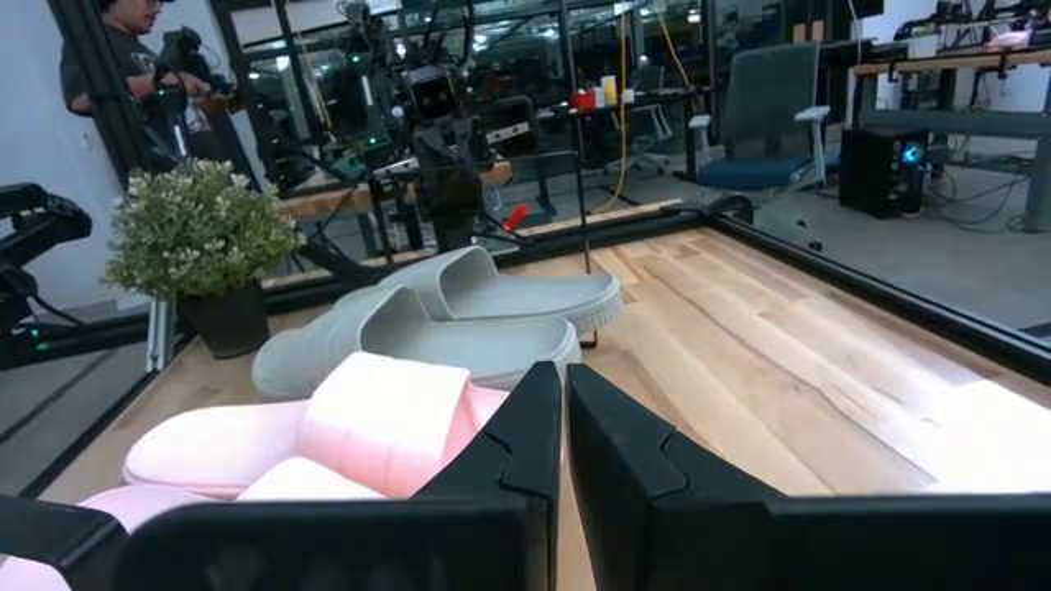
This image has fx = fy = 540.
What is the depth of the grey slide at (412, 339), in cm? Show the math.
Actual size ≈ 23.8 cm
Endpoints: (263, 347), (575, 331)
Size in the image = √((575 − 263)² + (347 − 331)²) = 312 px
Distance = focal length × actual size ÷ size in the image = 540 × 23.8 ÷ 312 = 41.2 cm
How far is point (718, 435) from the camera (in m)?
0.363
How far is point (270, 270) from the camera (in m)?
0.585
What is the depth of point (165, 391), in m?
0.557
